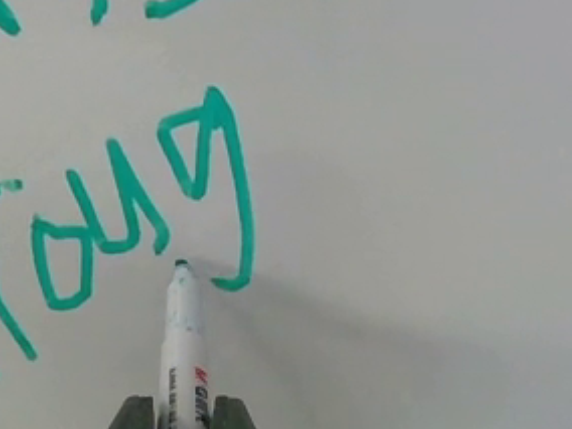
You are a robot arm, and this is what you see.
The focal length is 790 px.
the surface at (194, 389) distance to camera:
139 mm
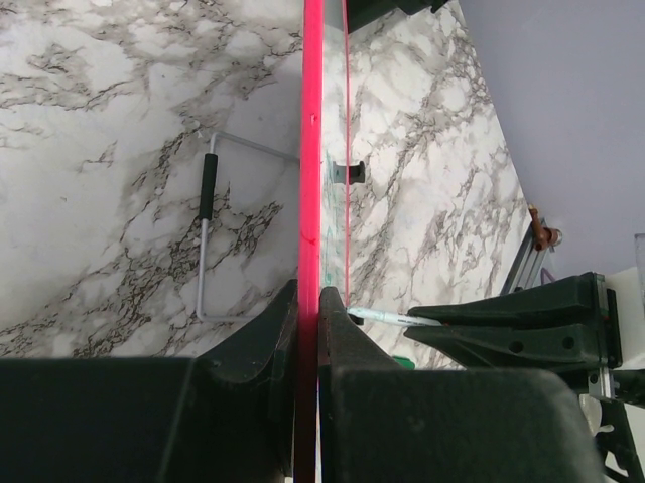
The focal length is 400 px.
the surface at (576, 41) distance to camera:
640 mm
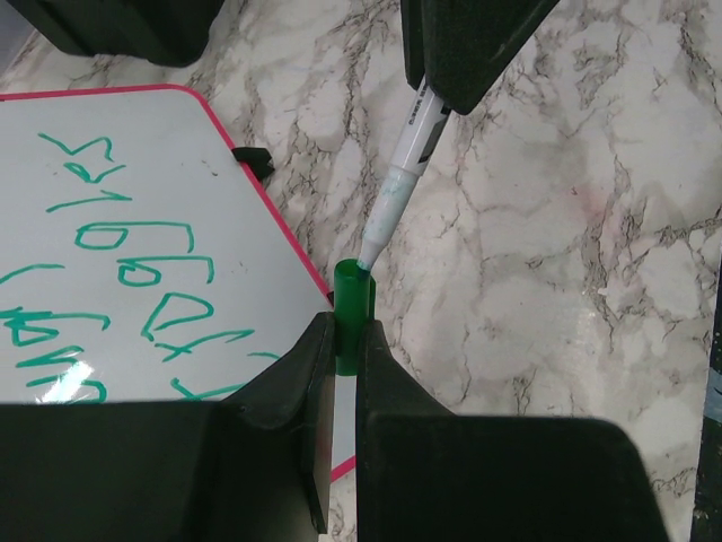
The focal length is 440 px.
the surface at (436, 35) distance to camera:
97 mm
